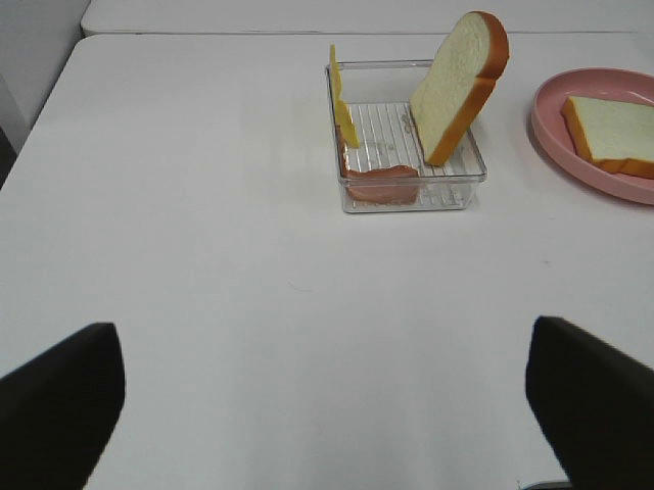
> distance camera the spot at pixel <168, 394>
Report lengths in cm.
35.9 cm.
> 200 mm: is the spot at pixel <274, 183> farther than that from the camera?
Yes.
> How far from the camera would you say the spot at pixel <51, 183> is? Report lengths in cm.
49.2 cm.
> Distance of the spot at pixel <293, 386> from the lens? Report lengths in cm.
36.6 cm.
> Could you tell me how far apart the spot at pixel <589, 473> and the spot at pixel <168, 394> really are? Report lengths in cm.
31.6 cm.
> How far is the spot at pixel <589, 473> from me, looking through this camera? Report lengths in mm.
99 mm.
